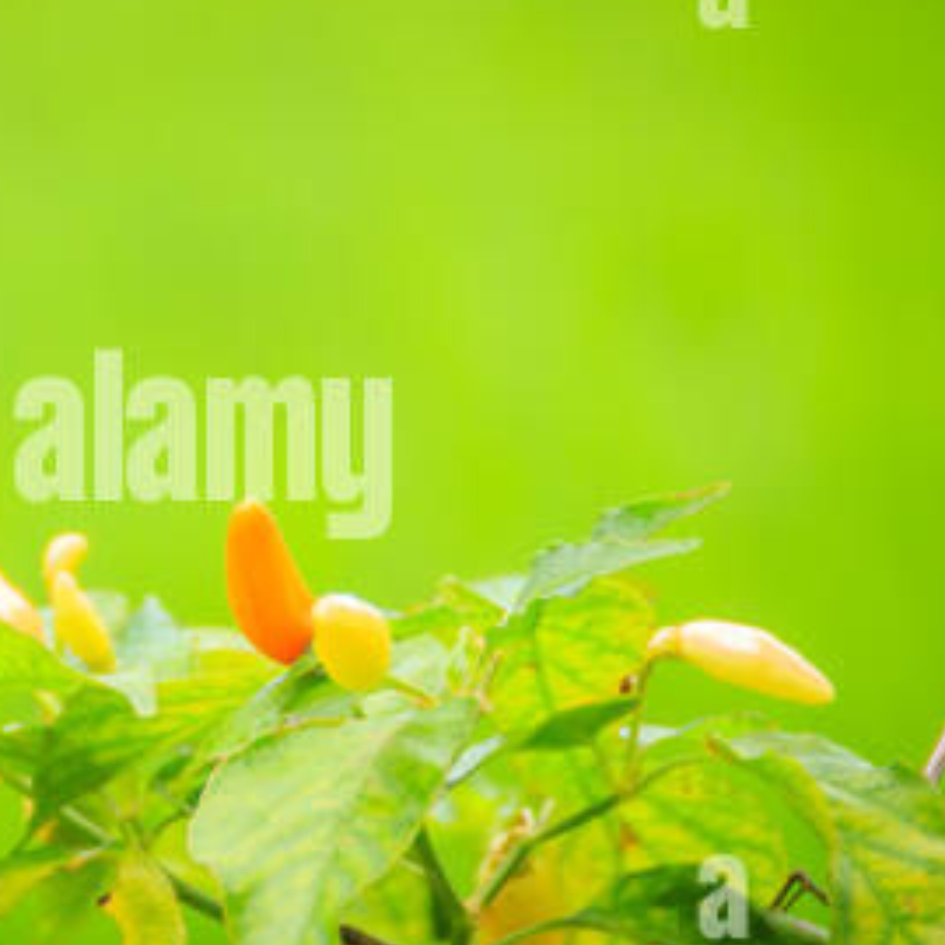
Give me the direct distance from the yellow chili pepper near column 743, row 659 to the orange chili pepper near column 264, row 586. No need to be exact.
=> 0.07 metres
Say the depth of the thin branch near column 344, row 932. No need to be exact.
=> 0.35 metres
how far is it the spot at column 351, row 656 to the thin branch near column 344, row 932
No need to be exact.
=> 0.05 metres
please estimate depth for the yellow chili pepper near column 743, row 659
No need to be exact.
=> 0.33 metres
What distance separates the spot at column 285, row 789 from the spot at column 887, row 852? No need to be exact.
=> 0.10 metres
